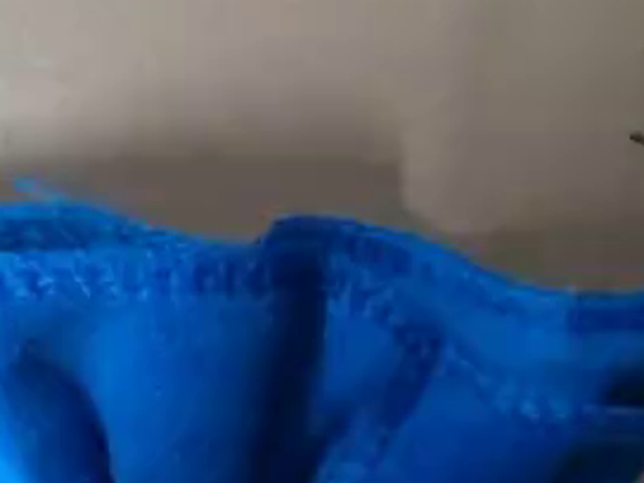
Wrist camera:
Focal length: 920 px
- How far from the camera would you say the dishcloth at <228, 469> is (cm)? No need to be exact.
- 13 centimeters
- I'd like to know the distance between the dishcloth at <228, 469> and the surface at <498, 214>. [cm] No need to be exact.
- 6 centimeters
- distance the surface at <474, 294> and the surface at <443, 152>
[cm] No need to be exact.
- 2 centimeters
